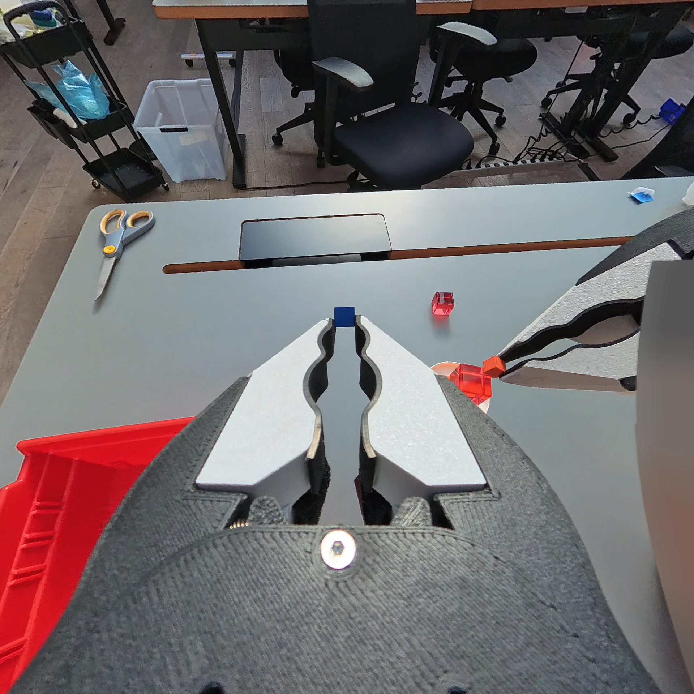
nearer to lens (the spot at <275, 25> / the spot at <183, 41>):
The spot at <275, 25>
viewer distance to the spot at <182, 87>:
1.7 m
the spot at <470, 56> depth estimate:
1.6 m
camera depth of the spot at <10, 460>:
0.3 m
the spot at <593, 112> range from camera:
2.1 m
